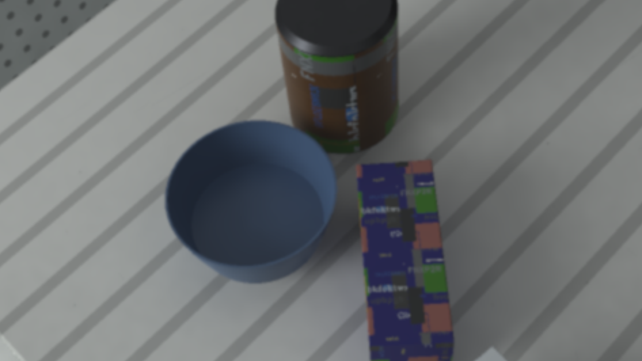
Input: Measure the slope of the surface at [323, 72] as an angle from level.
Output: 90°
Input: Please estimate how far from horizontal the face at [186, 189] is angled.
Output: 75°
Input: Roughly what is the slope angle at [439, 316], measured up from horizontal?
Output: 0°
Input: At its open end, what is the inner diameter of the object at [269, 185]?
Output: 10.4 cm
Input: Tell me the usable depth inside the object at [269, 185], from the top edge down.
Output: 3.5 cm
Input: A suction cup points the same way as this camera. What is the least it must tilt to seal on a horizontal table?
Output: 32°
